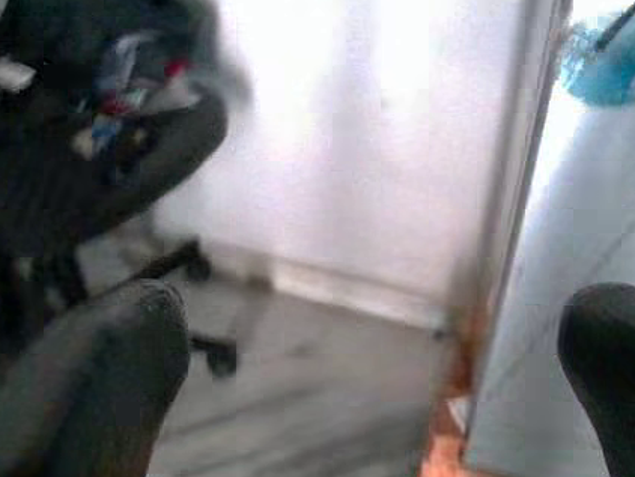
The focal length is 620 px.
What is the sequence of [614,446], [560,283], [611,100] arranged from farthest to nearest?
[560,283] > [611,100] > [614,446]

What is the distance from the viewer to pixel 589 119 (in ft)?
1.458

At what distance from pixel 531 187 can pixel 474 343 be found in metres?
0.484

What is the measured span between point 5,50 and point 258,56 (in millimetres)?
382

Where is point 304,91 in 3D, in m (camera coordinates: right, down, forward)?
(-0.020, -0.239, 1.019)

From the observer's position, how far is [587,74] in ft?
1.409

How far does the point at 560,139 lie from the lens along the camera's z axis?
1.506 feet

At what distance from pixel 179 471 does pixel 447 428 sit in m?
0.416

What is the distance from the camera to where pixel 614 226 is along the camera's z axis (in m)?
0.479

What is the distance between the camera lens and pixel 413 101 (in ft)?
3.154

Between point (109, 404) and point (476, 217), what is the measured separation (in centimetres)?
99.5

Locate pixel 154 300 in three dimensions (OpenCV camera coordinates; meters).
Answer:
(-0.024, 0.009, 0.092)

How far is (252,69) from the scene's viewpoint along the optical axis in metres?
1.034

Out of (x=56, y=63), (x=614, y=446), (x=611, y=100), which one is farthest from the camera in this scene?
(x=56, y=63)

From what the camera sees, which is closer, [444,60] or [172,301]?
[172,301]

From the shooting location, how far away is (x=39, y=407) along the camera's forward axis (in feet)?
0.207

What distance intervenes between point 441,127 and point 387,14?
18.5 cm

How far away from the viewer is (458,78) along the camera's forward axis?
921mm

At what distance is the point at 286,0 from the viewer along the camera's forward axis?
0.955 m

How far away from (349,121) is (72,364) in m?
0.972

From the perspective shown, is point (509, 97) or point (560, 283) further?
point (509, 97)

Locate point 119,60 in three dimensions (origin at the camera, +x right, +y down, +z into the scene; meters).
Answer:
(-0.273, -0.244, 0.874)

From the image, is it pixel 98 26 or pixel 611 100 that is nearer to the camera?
pixel 611 100
